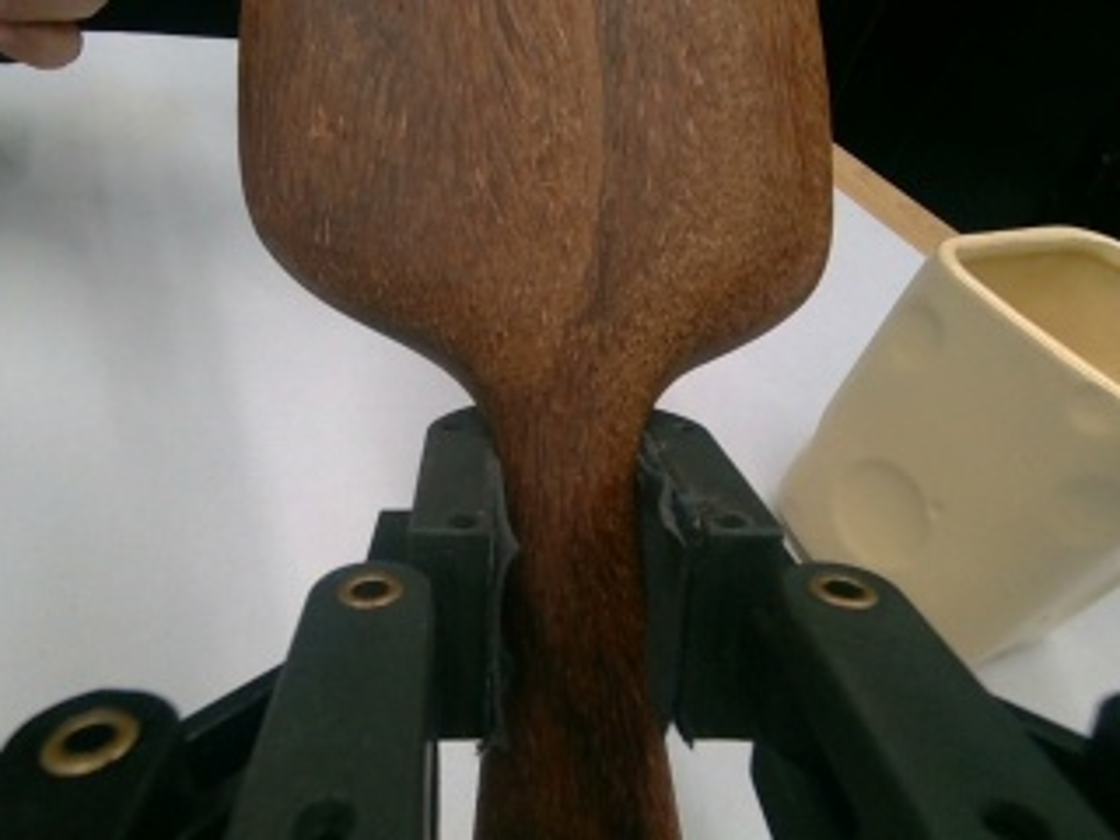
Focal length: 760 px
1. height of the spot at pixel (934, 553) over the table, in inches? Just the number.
1.9
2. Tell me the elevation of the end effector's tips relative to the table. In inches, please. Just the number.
4.5
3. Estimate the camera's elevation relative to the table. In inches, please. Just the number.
7.7
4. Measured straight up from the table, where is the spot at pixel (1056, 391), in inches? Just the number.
4.1
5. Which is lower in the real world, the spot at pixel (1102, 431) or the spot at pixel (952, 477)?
spot at pixel (952, 477)
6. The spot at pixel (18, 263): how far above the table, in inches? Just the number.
0.0
